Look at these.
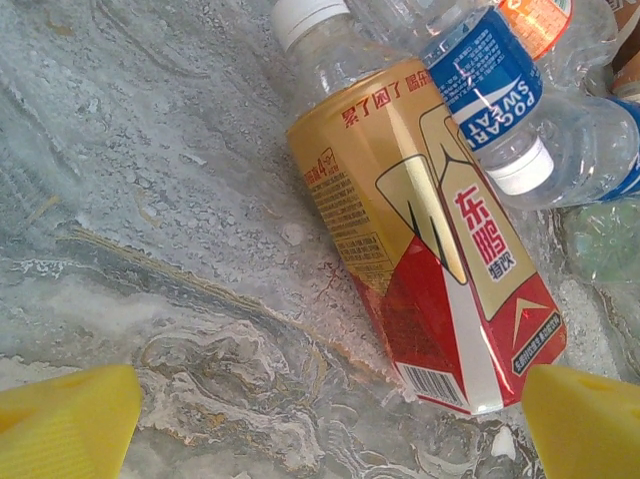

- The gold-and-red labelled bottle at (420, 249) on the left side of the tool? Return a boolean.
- False
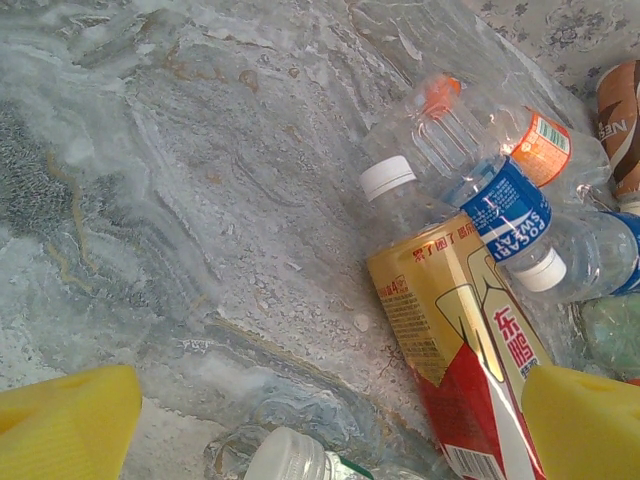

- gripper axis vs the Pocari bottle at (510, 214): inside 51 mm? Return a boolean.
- False
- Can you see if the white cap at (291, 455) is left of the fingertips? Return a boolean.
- True
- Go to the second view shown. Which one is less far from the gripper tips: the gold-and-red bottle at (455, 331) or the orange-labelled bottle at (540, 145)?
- The gold-and-red bottle.
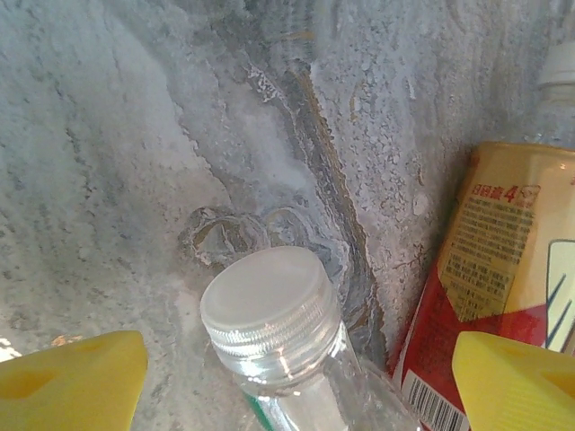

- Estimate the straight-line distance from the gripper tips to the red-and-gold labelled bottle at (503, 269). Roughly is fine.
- 96 mm.
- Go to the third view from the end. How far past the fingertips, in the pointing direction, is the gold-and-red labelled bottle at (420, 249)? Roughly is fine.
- 58 mm.
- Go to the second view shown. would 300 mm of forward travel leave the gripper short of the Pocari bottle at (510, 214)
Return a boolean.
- False
